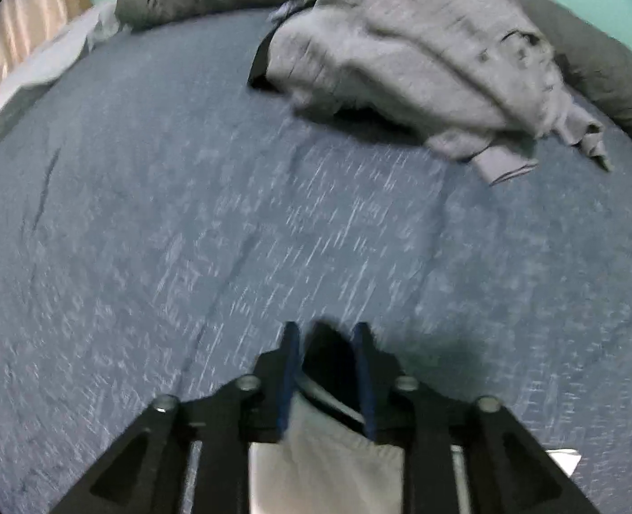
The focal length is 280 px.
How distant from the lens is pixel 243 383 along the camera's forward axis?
3.03 inches

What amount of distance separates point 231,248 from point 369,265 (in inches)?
3.26

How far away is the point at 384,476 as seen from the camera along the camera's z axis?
10.5 cm

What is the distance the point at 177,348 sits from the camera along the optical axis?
13.6cm

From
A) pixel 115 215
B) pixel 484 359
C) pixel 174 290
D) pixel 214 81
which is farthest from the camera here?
pixel 214 81

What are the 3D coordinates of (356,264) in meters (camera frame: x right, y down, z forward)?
(0.023, 0.004, 0.155)

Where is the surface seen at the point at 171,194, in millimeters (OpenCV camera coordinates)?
(-109, -46, 182)

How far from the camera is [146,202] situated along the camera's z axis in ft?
0.59

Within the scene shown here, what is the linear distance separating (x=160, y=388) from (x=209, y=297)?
0.06 m

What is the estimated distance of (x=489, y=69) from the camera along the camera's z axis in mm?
155

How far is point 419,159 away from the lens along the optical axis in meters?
0.19

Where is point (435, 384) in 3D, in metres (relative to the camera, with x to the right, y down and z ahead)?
(0.063, 0.067, 0.125)

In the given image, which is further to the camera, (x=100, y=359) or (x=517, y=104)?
(x=517, y=104)

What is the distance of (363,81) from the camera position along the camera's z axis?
0.16 meters

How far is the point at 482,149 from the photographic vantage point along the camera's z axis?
0.616 feet

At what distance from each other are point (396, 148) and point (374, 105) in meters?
0.04

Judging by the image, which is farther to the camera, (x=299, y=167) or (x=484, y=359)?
(x=299, y=167)

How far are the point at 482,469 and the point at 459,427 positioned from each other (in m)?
0.02

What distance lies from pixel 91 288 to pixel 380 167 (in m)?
0.23

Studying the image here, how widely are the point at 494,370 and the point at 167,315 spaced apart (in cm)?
19.5

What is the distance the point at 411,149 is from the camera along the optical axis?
19.7 cm

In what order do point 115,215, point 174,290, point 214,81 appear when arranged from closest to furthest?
point 174,290, point 115,215, point 214,81
